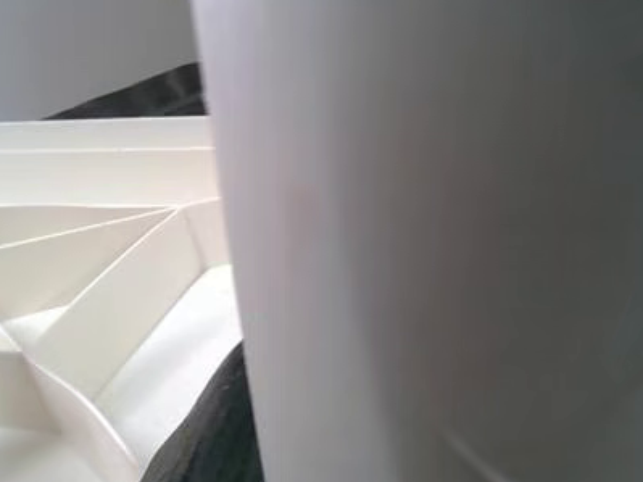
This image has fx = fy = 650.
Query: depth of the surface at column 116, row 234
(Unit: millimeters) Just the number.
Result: 260
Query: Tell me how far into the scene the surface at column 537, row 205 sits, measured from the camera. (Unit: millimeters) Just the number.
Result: 46
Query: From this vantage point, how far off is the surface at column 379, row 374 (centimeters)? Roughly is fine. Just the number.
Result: 5
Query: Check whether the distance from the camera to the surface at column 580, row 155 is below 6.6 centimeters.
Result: yes
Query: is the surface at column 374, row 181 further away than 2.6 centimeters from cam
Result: yes
